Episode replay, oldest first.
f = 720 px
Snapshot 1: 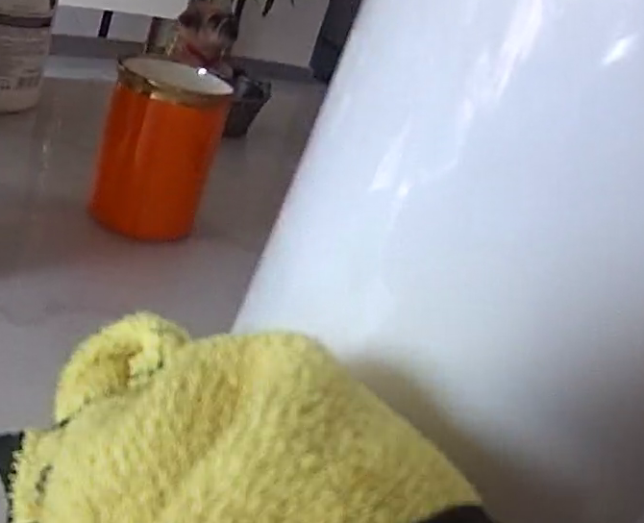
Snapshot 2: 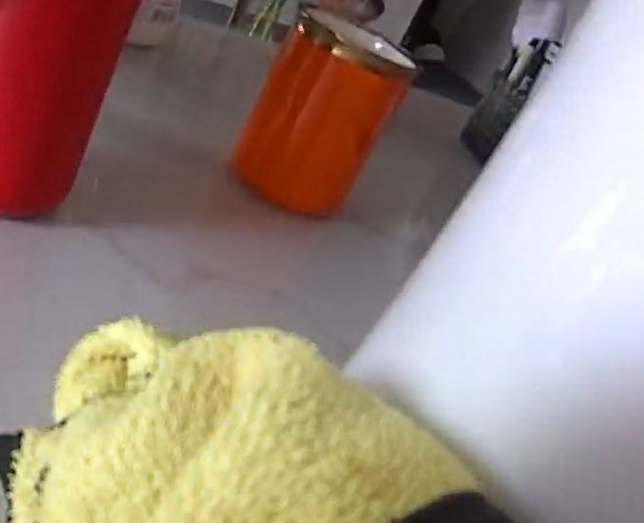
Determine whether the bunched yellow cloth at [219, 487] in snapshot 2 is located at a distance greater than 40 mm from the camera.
yes

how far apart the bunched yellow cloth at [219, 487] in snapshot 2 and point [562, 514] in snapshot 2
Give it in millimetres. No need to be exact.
52 mm

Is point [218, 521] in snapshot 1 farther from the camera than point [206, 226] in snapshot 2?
no

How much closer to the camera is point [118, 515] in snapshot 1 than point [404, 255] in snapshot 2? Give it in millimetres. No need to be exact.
362 mm

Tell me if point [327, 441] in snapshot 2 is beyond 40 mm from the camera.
yes

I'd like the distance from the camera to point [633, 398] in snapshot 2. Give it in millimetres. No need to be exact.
91 mm

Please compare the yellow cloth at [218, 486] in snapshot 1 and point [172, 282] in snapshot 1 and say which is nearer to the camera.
the yellow cloth at [218, 486] in snapshot 1

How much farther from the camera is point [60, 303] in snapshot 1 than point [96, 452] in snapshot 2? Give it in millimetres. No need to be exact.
265 mm

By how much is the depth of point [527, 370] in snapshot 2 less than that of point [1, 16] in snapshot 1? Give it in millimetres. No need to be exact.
394 mm

